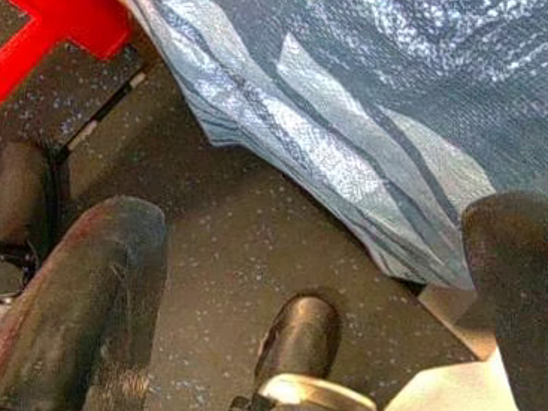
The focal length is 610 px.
Is the spot at pixel 269,369 less than 50 in from the camera? -> Yes
How far is the spot at pixel 417,292 from where the picture was taken, in inches? -> 25.0 in
Find the depth of the spot at pixel 129,259. I need it in inches. -> 2.9 in
I need to know: is the spot at pixel 490,293 nearer the camera than the spot at pixel 220,215 is? -> Yes
Let me know the depth of the spot at pixel 481,18. I need it in inches. -> 6.7 in
What is the direct line distance between the spot at pixel 220,215 and the spot at pixel 417,292, in inches? -> 8.6 in
